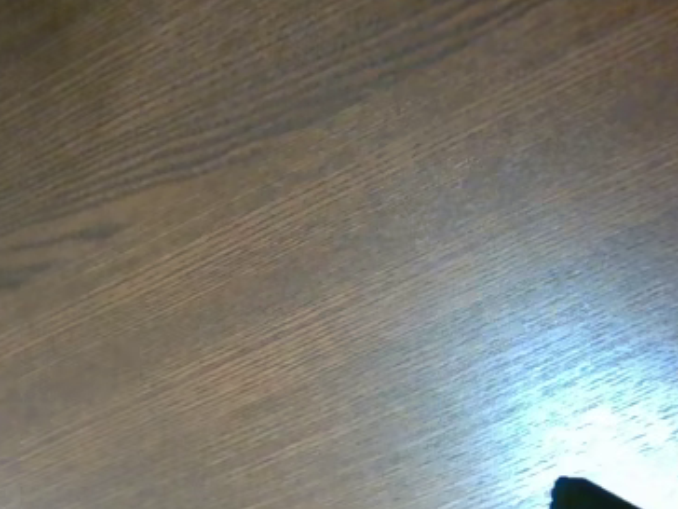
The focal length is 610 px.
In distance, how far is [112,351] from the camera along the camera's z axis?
271 millimetres

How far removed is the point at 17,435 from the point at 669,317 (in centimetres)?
30.8

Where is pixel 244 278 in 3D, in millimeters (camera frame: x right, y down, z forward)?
(-43, 11, 271)

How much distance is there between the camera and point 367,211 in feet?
0.891

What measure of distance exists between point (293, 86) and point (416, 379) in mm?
142

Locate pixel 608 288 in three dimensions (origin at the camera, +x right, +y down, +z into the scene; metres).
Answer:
(0.117, 0.015, 0.285)

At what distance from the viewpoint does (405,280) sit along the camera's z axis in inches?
10.90

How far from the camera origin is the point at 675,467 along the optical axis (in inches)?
11.80

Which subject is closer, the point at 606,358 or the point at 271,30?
the point at 271,30

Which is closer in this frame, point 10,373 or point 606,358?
point 10,373

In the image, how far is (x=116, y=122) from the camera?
0.257 meters

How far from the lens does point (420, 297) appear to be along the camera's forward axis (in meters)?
0.279

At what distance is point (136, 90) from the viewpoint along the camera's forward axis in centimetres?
25.6

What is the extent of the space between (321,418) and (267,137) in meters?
0.132

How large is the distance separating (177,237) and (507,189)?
14.6cm

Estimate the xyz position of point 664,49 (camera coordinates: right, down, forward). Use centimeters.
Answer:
(13.2, -8.4, 27.2)

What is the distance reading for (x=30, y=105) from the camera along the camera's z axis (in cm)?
25.3

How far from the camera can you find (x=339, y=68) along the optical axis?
26.2cm

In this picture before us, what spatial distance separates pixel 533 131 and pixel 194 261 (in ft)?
0.514
